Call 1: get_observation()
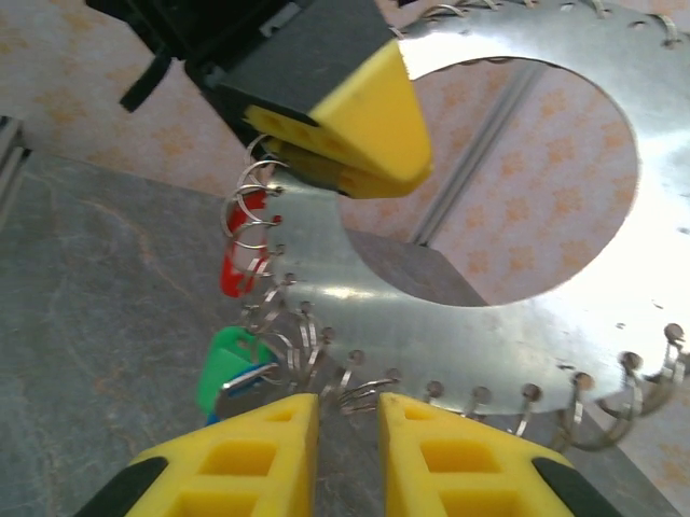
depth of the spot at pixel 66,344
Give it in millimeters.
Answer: 312mm
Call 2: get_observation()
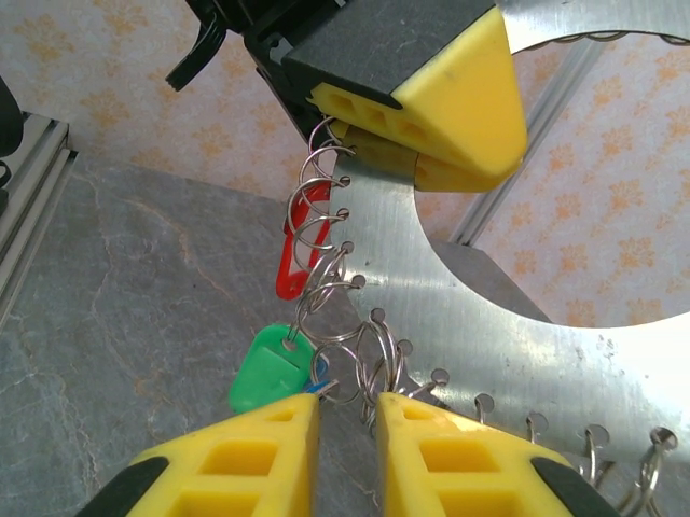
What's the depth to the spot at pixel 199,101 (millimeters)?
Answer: 594mm
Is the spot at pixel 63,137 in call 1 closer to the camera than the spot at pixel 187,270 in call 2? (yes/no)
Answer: No
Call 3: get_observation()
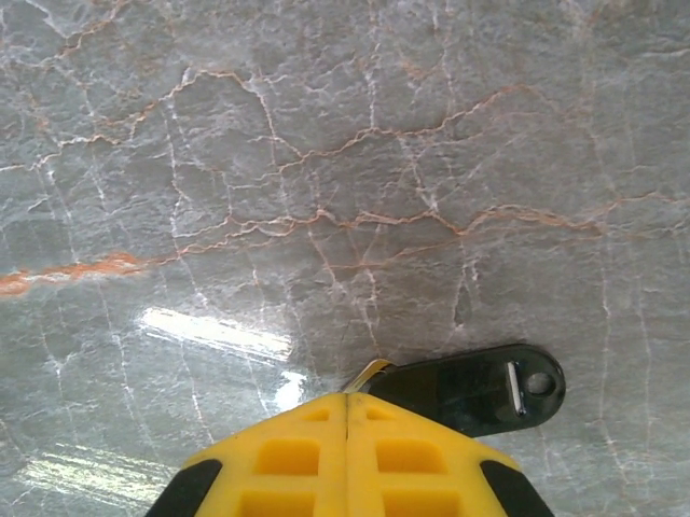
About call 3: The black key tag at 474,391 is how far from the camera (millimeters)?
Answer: 101mm
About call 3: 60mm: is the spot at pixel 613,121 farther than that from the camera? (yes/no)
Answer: Yes
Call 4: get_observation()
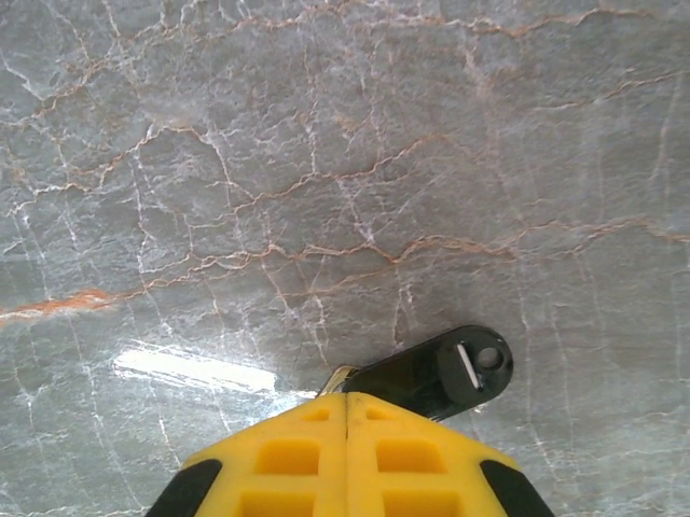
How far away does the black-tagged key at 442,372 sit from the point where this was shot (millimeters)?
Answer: 112mm
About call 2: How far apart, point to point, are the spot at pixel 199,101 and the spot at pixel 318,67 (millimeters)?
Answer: 548mm
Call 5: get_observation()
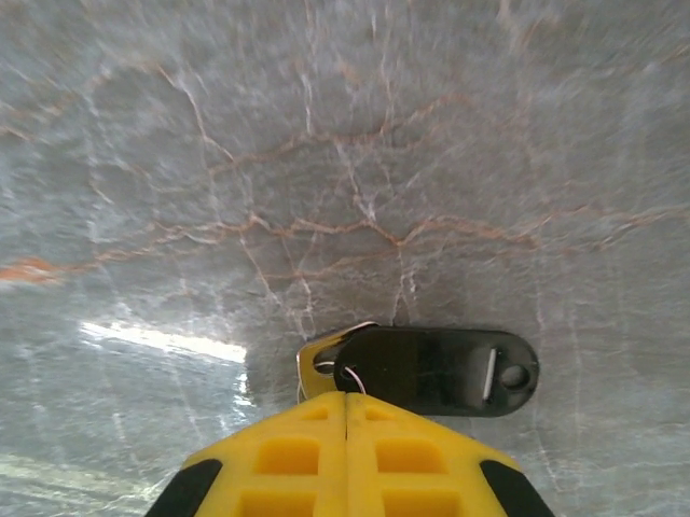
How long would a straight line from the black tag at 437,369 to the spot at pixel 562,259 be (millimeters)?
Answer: 38mm
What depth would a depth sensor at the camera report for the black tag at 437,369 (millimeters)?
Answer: 98mm
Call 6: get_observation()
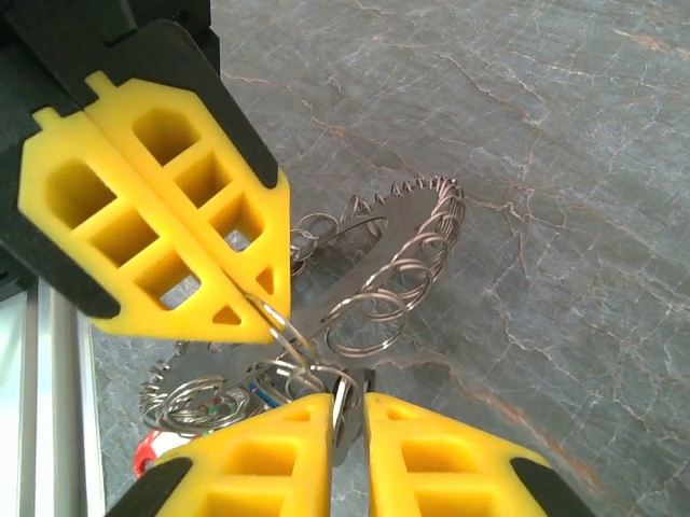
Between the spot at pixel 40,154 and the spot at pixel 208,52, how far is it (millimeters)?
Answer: 70mm
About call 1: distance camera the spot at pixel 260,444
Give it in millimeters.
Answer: 70mm
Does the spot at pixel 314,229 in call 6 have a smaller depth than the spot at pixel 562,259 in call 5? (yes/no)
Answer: No
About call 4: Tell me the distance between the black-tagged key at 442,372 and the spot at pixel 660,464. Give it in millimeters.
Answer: 67mm
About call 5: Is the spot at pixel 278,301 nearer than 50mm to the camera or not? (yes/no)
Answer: No
